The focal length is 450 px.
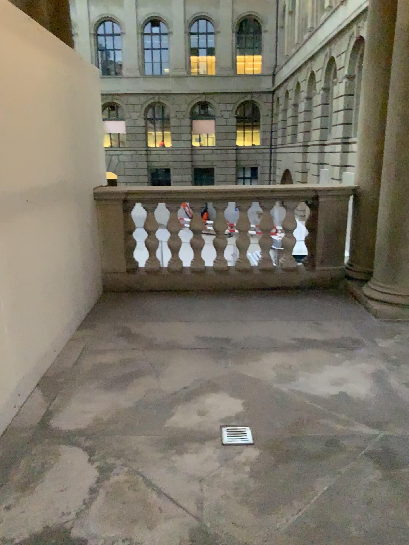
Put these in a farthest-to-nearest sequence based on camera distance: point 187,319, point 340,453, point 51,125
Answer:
point 187,319 > point 51,125 > point 340,453

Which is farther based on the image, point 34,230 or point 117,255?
point 117,255

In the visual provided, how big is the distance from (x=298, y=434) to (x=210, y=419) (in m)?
0.43

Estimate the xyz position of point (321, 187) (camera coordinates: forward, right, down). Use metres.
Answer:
(4.20, 1.10, -0.74)

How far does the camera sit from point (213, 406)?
239cm

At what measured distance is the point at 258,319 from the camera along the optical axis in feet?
11.8

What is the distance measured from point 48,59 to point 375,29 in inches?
105

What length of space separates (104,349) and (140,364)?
0.35 metres

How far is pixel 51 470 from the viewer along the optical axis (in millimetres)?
1917

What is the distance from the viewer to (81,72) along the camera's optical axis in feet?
12.5

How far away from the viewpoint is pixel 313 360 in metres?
2.93

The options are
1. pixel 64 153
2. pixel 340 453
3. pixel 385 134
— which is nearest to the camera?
pixel 340 453

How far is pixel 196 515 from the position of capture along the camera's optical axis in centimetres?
167

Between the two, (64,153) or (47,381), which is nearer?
(47,381)

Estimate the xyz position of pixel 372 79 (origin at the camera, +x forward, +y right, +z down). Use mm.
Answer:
(3957, 1480, -1643)

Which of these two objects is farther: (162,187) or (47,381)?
(162,187)

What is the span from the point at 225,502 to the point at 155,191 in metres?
3.00

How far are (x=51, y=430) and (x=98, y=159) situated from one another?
2.70 metres

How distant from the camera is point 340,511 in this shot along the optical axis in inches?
66.8

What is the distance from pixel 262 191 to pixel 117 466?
9.51 ft

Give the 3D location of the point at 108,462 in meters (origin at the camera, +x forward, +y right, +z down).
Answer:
(1.96, -0.41, 0.85)

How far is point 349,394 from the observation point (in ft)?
8.23

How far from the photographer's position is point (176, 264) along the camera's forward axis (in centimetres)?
447
